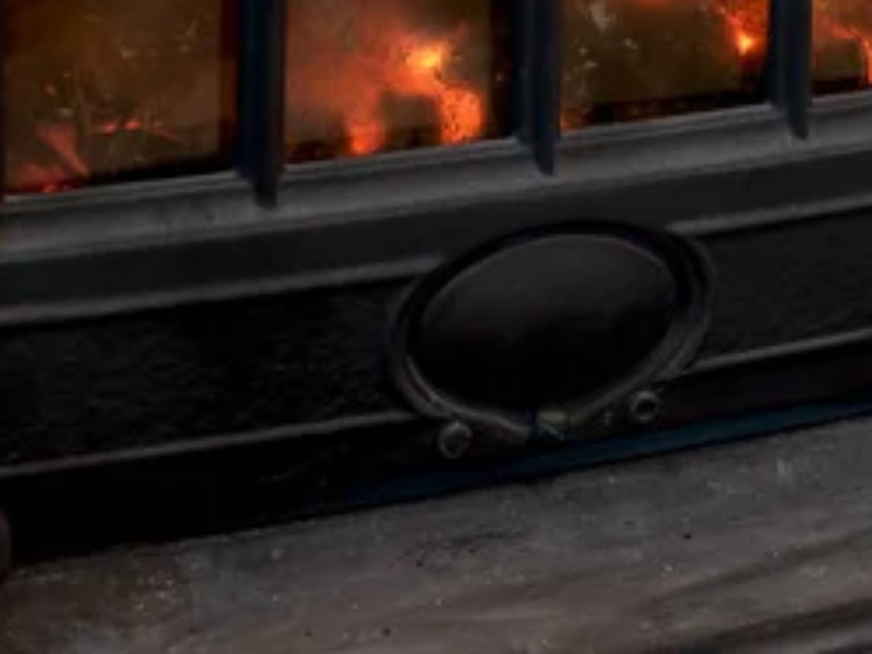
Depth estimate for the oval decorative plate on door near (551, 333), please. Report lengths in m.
Approx. 1.47 m.

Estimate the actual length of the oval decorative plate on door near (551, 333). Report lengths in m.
Approx. 0.10 m.

